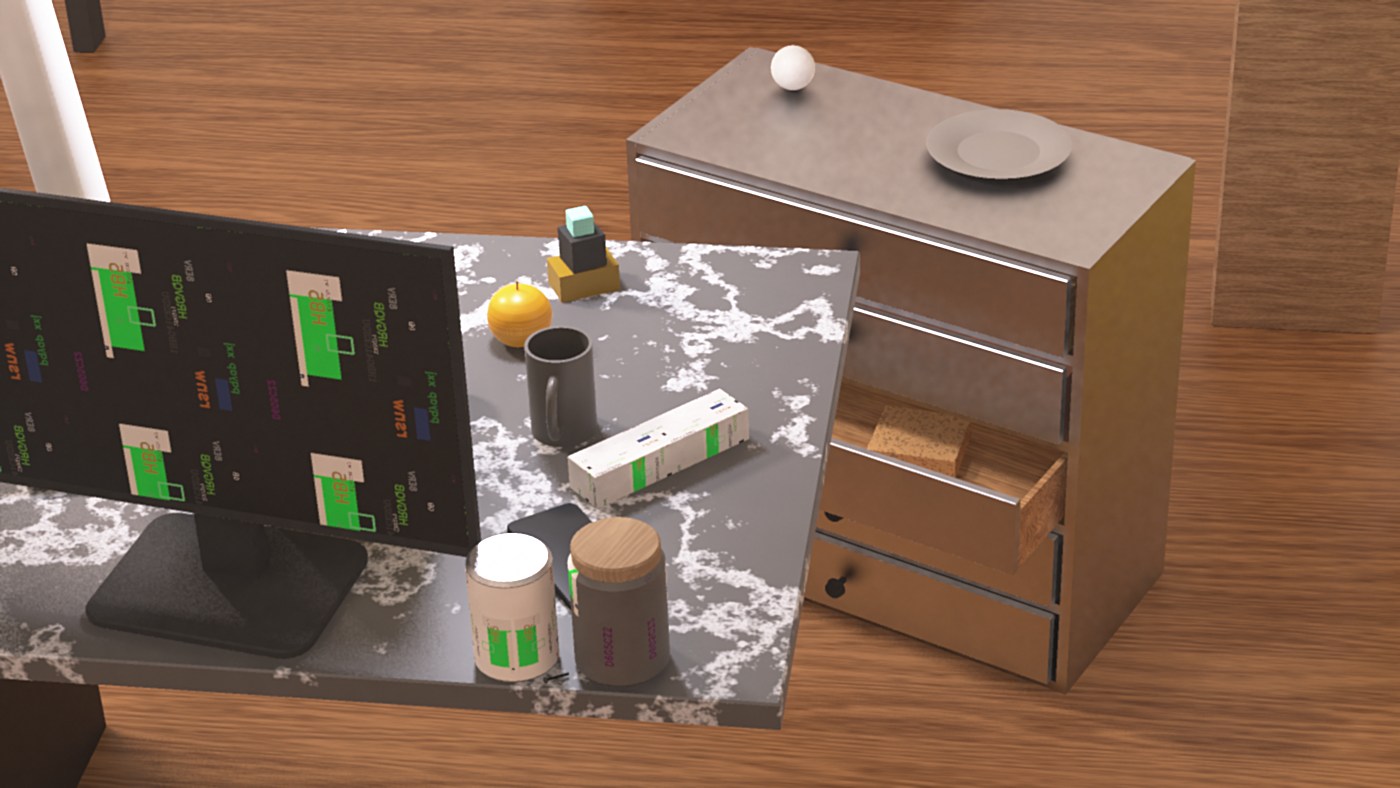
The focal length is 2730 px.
depth order the jar at (619, 601) vs the cube at (580, 221) - farther: the cube
depth order the spot at pixel (1185, 705) vs the spot at pixel (74, 322) - farther: the spot at pixel (1185, 705)
depth order the mug at (561, 386) vs the spot at pixel (1336, 181) - farther: the spot at pixel (1336, 181)
depth order the spot at pixel (901, 684) vs the spot at pixel (531, 586) - farther: the spot at pixel (901, 684)
